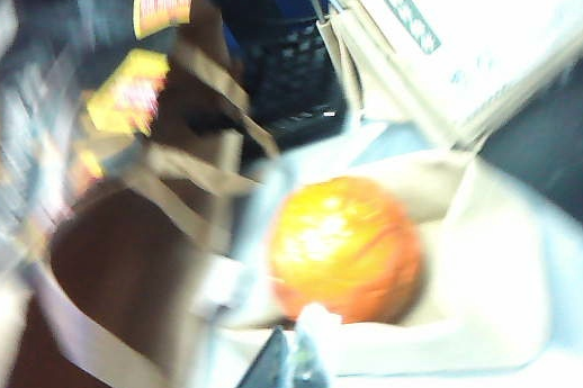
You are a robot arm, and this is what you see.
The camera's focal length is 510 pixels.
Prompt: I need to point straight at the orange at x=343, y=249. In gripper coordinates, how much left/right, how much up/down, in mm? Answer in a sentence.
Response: The sideways and vertical offset from the gripper's axis to the orange at x=343, y=249 is 10 mm to the right and 85 mm down.

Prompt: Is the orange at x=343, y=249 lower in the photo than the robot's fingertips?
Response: No.

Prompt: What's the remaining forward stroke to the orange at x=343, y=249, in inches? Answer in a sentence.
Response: Along where the gripper points, the separation between its tips and the orange at x=343, y=249 is 4.3 in.

